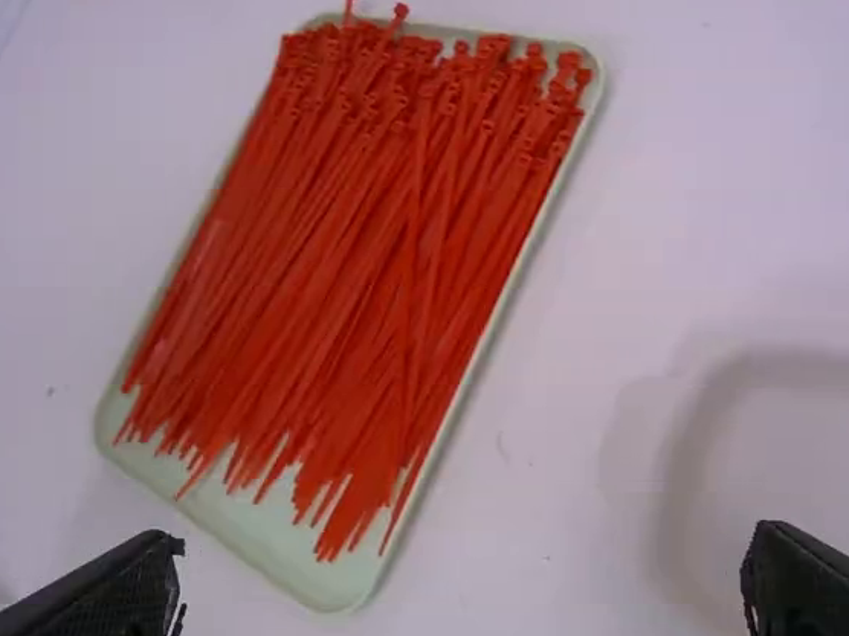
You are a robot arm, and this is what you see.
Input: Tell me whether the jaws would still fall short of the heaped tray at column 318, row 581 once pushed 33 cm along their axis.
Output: no
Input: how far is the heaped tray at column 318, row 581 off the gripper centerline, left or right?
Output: left by 0.084 m
